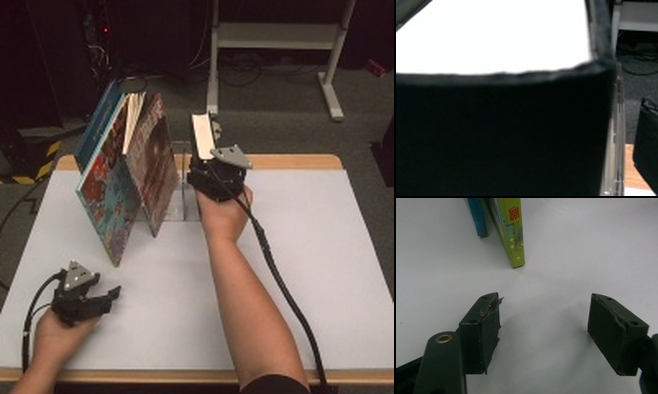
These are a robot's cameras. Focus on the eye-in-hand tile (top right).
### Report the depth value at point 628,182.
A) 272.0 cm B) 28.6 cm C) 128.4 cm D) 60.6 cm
B

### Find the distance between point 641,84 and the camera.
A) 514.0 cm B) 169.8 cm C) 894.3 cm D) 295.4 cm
B

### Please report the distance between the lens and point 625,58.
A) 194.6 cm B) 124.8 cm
A

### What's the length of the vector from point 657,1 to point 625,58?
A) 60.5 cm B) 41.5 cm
B

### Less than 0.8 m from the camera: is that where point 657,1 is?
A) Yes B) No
B

